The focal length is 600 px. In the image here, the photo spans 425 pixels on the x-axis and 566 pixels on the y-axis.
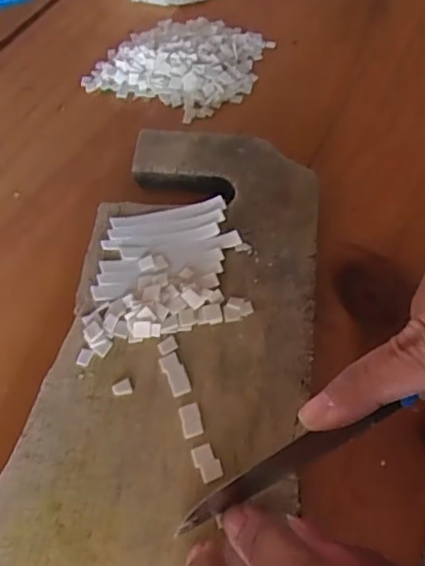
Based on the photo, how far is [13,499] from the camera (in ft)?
0.65

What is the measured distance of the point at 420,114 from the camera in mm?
329

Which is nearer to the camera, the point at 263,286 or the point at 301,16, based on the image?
the point at 263,286

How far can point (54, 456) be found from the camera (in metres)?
0.21

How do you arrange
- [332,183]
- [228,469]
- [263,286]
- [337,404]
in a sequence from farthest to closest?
[332,183]
[263,286]
[228,469]
[337,404]

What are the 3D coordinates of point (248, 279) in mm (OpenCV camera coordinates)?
(15, -2, 247)

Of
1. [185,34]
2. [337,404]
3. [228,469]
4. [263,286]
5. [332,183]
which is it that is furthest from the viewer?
[185,34]

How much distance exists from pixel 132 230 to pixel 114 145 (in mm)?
70

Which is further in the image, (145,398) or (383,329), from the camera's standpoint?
(383,329)

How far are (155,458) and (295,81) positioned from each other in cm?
23.2

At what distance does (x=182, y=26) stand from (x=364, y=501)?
0.28 m

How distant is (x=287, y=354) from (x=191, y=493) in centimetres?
6.3

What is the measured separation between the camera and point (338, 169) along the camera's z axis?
0.31m

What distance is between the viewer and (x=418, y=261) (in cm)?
26.6

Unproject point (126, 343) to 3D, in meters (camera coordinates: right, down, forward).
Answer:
(-0.034, 0.024, 0.233)

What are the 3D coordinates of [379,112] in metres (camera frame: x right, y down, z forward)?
(0.092, -0.094, 0.329)

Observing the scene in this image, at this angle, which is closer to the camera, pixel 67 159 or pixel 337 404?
pixel 337 404

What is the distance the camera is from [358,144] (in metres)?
0.32

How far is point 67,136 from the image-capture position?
31.4 centimetres

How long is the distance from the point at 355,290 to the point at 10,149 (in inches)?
7.46

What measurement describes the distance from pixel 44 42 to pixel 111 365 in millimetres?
227

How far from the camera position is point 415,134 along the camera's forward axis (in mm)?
320

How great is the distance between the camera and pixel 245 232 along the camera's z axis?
25.9cm
